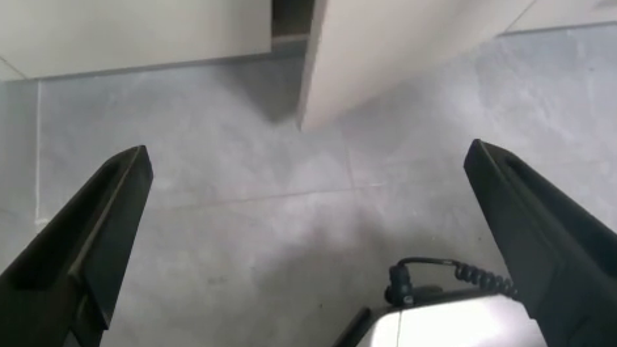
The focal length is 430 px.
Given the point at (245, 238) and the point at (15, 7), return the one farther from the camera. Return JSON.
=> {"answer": "point at (245, 238)"}
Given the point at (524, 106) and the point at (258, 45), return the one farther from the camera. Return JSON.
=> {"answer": "point at (524, 106)"}
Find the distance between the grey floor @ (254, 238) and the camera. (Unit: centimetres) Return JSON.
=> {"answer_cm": 72.7}
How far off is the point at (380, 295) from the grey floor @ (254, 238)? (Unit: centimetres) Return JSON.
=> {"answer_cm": 23.2}
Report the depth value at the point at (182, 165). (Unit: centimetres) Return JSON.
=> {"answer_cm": 74.9}
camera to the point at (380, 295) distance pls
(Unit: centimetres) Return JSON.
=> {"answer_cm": 72.3}
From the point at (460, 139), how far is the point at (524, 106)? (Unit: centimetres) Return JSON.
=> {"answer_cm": 14.3}
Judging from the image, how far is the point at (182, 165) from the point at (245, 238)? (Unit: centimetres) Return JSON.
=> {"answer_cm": 17.4}
